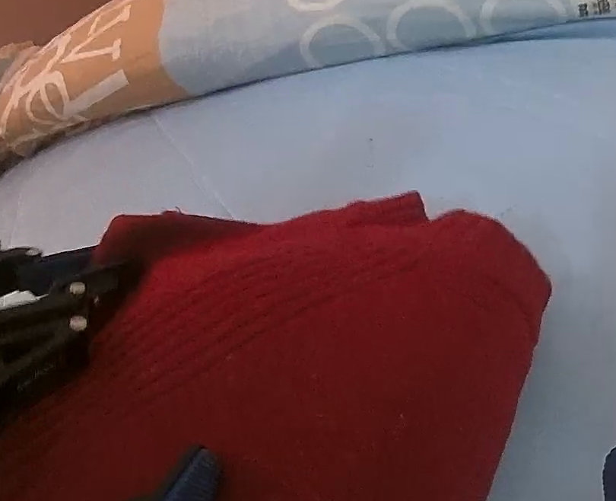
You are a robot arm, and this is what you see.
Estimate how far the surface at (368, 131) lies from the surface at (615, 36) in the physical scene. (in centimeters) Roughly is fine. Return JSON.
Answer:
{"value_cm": 29}
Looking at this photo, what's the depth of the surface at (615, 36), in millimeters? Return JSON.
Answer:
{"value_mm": 376}
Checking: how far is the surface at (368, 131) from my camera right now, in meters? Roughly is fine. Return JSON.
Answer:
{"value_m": 0.37}
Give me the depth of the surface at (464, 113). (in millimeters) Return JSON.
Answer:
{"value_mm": 343}
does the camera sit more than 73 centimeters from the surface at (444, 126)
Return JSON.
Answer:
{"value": false}
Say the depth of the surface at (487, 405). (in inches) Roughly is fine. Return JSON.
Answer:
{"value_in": 5}
